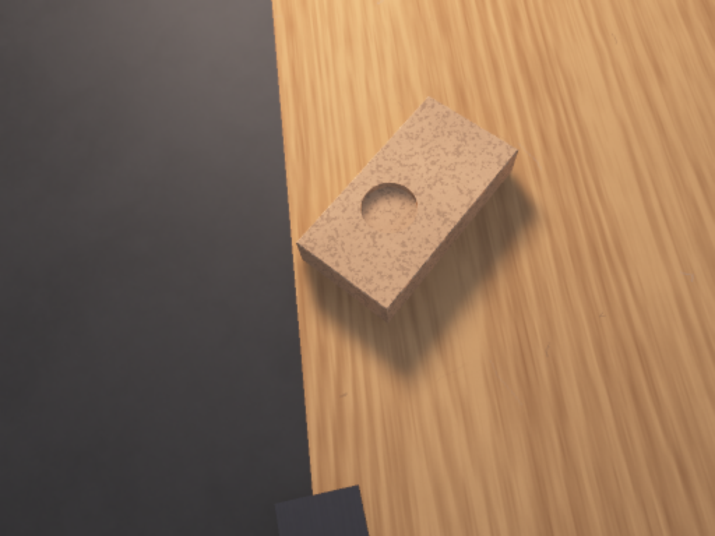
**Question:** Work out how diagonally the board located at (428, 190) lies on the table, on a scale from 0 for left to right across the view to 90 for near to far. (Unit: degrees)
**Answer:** 51

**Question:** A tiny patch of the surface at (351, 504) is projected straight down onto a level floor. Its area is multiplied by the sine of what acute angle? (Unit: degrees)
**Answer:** 90

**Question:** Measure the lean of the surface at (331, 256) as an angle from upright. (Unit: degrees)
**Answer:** 89

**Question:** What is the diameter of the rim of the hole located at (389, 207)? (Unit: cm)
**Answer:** 2.6

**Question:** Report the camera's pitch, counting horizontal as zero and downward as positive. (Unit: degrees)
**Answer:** 68

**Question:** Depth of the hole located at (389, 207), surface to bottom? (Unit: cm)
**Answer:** 0.4

